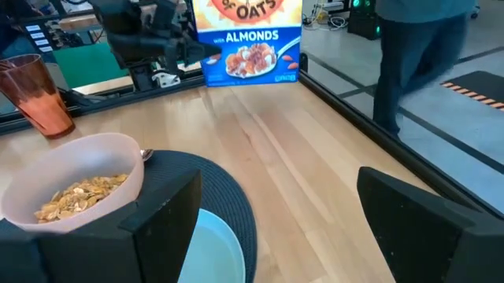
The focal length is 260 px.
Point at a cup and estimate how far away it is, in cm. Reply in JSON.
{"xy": [35, 94], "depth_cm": 49.2}
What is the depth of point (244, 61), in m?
0.525
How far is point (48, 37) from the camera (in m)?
1.744
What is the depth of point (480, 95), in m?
2.037
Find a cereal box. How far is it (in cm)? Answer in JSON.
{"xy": [248, 39], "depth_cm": 50.2}
